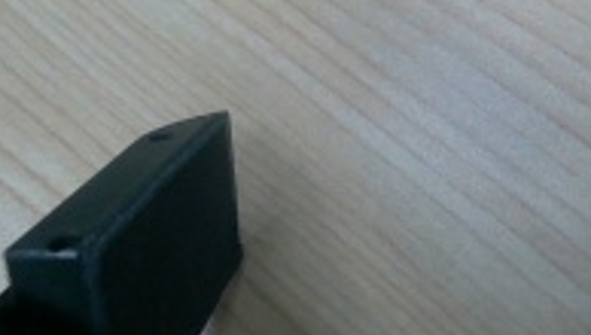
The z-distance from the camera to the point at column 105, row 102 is 4.8 inches.
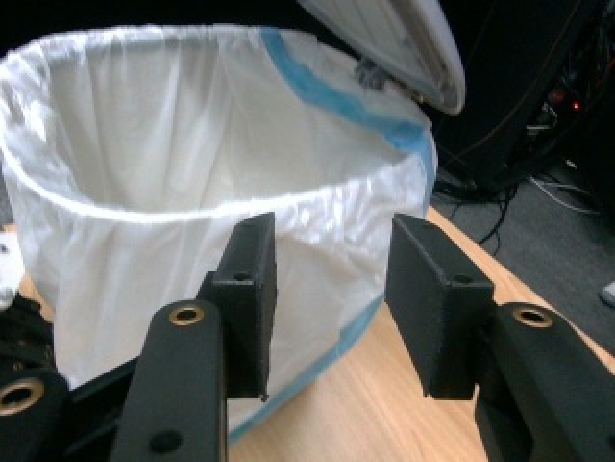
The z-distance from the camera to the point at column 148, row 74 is 10.9 inches.
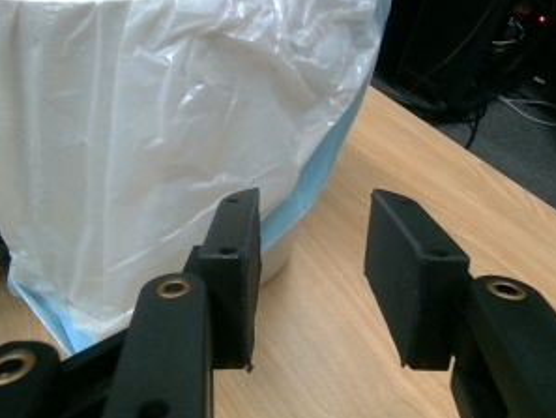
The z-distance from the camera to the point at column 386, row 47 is 63.9 inches.
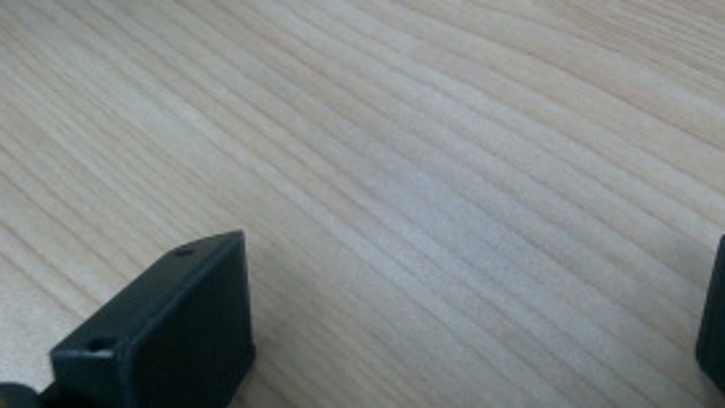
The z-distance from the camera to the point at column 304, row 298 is 4.2 inches.
